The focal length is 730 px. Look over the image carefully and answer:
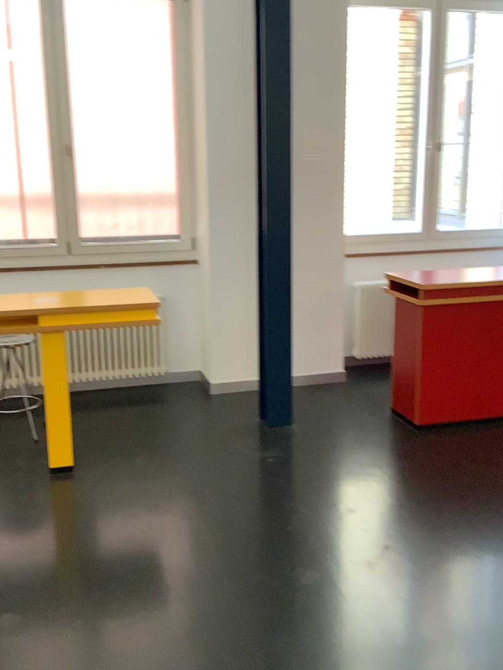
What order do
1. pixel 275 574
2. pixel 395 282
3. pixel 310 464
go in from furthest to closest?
pixel 395 282
pixel 310 464
pixel 275 574

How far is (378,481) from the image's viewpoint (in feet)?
12.1

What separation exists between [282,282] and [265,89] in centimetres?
110

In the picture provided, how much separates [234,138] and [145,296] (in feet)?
4.95

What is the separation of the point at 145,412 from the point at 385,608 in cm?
242

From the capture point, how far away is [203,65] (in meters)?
4.81

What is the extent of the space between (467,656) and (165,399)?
9.70 feet

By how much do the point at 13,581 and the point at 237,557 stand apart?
87 cm

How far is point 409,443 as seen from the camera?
13.7 feet

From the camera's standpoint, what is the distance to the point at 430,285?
4.52 m

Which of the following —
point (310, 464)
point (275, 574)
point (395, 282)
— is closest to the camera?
point (275, 574)

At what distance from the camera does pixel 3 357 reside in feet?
14.0

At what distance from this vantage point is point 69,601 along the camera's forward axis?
2.70m

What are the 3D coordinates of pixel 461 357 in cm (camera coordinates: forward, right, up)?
(443, 127, -14)

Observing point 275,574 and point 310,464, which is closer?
point 275,574

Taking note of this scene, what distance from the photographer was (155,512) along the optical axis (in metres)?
3.37

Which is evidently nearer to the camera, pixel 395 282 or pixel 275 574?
pixel 275 574

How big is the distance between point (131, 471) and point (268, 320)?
1212 millimetres

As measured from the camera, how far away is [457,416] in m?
4.49

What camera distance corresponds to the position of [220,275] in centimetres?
499

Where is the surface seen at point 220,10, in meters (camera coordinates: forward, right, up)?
(4.69, -0.20, 2.10)

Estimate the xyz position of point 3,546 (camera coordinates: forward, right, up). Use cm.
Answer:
(308, -104, -89)
